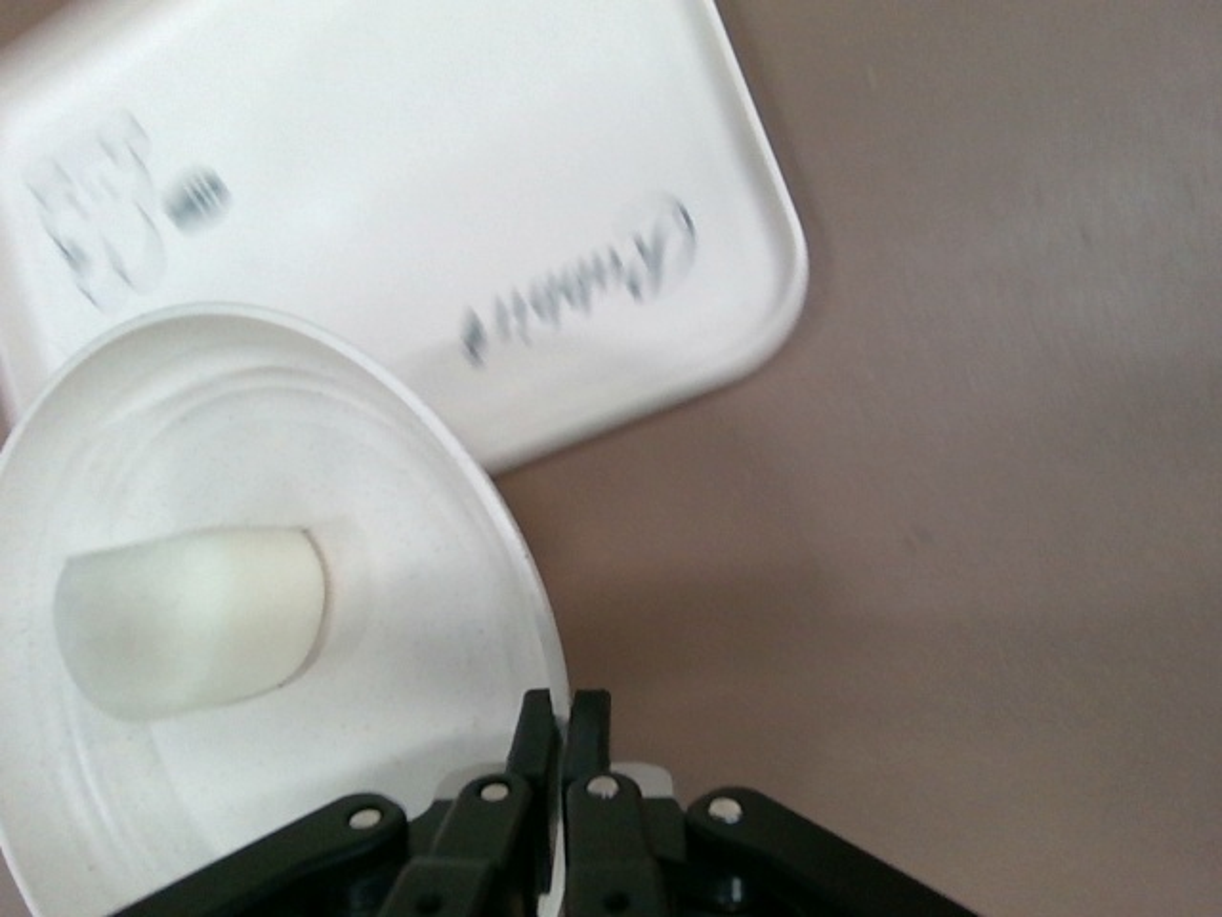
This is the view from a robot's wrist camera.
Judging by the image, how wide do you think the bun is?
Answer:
1.6 inches.
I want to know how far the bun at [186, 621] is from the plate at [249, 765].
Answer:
1.8 inches.
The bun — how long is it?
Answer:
2.4 inches.
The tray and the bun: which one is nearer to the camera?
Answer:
The bun.
